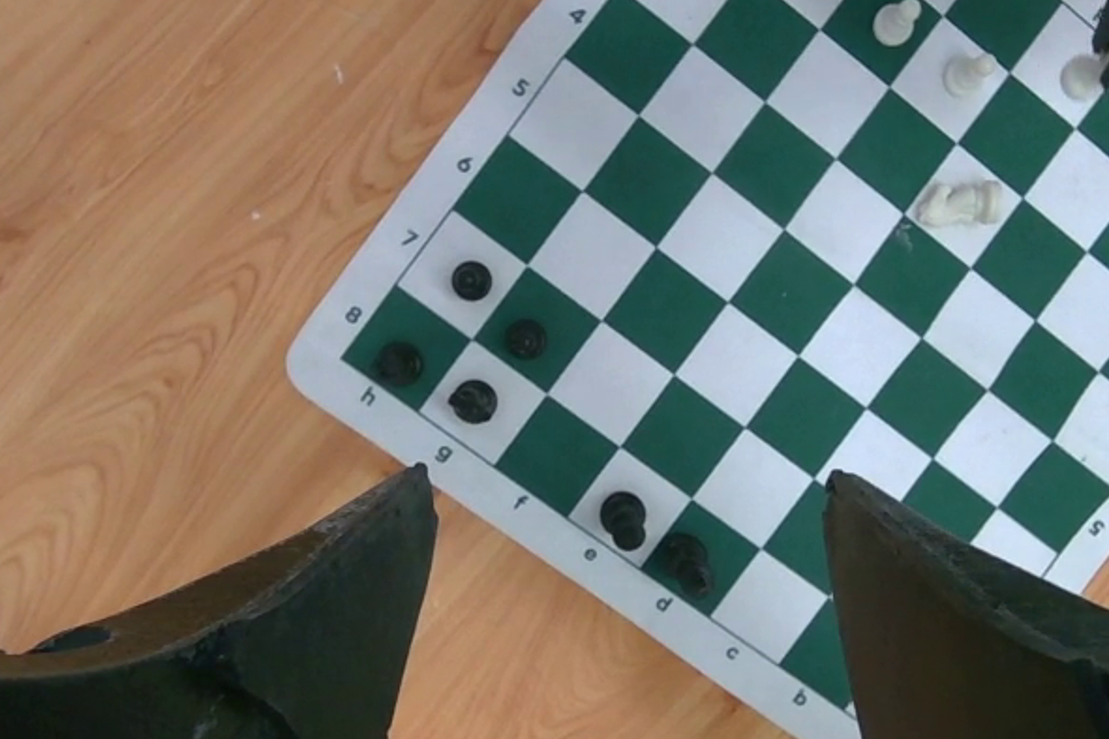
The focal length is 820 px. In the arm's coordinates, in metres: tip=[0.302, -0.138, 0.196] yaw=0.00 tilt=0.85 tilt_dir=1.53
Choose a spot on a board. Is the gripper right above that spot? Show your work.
Board: at (695, 149)
Going straight down, the gripper lands at: (607, 416)
Gap right in the picture ≈ 0.034 m
Gap up in the picture ≈ 0.109 m
Picture right, in the arm's axes = (cos(yaw), sin(yaw)) = (cos(0.00), sin(0.00)) = (1.000, 0.000)
Picture up, in the arm's axes = (-sin(yaw), cos(yaw)) = (0.000, 1.000)
Move = gap right · picture right + gap up · picture up = 0.034 · (1.000, 0.000) + 0.109 · (0.000, 1.000) = (0.034, 0.109) m
Goal = tip + move = (0.302, -0.138) + (0.034, 0.109) = (0.336, -0.029) m
Length of the move = √(0.034² + 0.109²) = 0.114 m
Lined up (within 0.02 m)? 0.114 ≥ 0.02, so no
